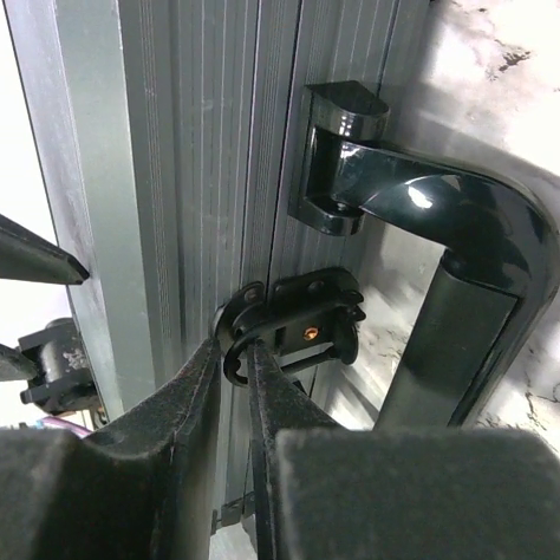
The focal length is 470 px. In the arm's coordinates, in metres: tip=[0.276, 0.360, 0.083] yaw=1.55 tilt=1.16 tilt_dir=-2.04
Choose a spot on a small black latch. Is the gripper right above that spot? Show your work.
Small black latch: at (310, 310)
Going straight down, the gripper lands at: (301, 328)
Offset right in the picture ≈ 0.003 m
Offset up in the picture ≈ 0.009 m
Picture right, in the arm's axes = (cos(yaw), sin(yaw)) = (cos(1.55), sin(1.55)) = (0.021, 1.000)
Picture up, in the arm's axes = (-sin(yaw), cos(yaw)) = (-1.000, 0.021)
Move = offset right × picture right + offset up × picture up = 0.003 × (0.021, 1.000) + 0.009 × (-1.000, 0.021) = (-0.009, 0.003) m
Goal = tip + move = (0.276, 0.360) + (-0.009, 0.003) = (0.267, 0.363) m
Distance to move = √((-0.009)² + 0.003²) = 0.009 m
Lined up (within 0.02 m)? 0.009 < 0.02, so yes
